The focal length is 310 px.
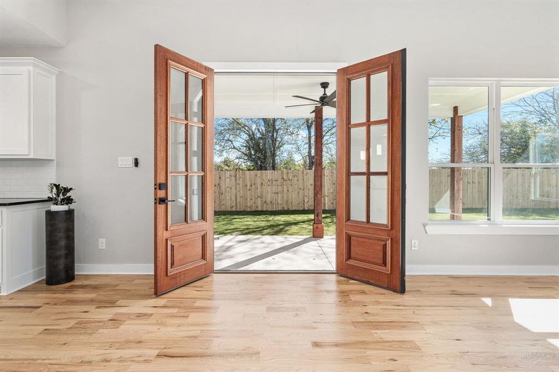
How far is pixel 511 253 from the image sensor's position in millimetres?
3705

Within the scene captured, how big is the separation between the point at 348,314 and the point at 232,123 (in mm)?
8899

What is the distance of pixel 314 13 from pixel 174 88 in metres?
1.85

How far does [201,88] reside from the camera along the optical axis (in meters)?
3.50

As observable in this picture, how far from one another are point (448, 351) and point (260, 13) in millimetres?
3714

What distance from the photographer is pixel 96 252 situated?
12.2 ft

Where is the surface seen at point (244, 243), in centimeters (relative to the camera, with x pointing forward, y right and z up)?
(548, -61, -101)

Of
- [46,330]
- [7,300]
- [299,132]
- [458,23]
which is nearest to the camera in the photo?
[46,330]

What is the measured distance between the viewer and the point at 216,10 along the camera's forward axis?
12.0 ft

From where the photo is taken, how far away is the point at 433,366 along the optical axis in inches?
74.0

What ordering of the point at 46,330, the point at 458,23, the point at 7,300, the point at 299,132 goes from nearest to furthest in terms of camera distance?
the point at 46,330, the point at 7,300, the point at 458,23, the point at 299,132

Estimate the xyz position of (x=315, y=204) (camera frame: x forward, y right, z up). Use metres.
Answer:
(6.16, 0.71, -0.36)

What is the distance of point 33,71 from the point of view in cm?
334

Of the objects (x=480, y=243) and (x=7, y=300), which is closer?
(x=7, y=300)

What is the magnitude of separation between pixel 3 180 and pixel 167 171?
219 cm

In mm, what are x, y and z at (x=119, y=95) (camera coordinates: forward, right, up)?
(3676, -1871, 1062)

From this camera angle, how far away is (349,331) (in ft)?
7.55

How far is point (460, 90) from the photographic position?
12.4ft

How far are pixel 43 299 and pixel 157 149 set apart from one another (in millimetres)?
1742

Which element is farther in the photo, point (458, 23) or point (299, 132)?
point (299, 132)

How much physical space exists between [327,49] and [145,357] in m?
3.47

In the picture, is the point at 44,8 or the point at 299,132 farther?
the point at 299,132

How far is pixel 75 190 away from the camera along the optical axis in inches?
145
